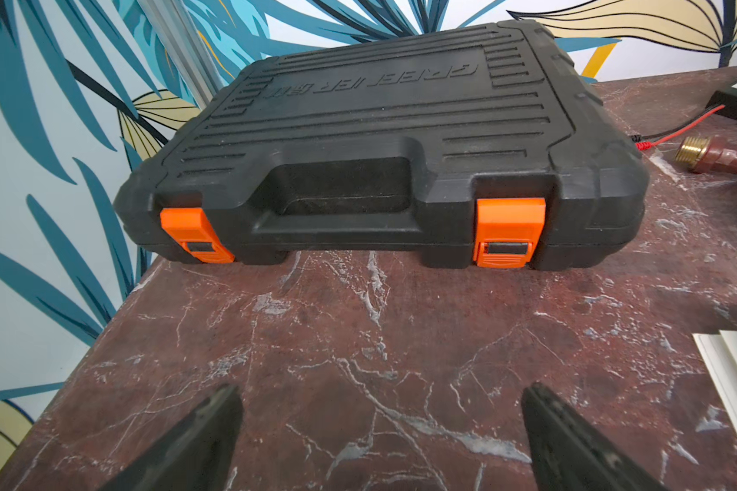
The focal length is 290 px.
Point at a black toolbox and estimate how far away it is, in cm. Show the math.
Location: (370, 141)
Endpoints: (172, 138), (635, 147)
Apparent size = sqrt((635 - 172)**2 + (147 - 138)**2) = 463 px
Physical size ~ 34.9 cm
Depth = focal length * physical size / apparent size = 290 * 34.9 / 463 = 21.9 cm
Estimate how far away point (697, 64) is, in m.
0.356
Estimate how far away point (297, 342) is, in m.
0.204
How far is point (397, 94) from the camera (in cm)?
25.2
